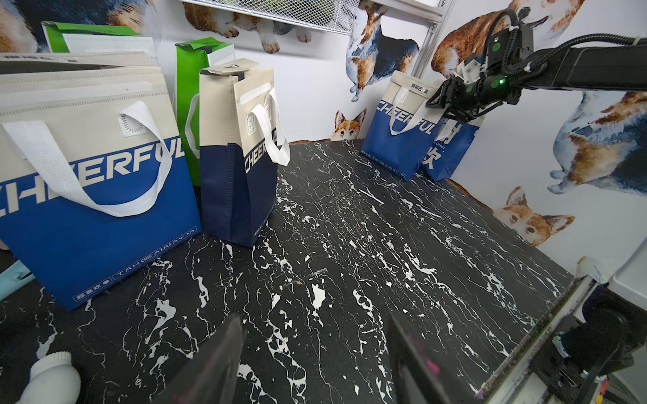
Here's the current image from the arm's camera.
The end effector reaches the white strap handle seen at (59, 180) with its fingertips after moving 26 centimetres to the left, 0 centimetres up and 15 centimetres forward.
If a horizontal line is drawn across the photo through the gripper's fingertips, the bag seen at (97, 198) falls above it.
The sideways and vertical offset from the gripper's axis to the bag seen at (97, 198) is 26 centimetres to the left and 4 centimetres down.
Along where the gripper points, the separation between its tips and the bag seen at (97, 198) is 18 centimetres.
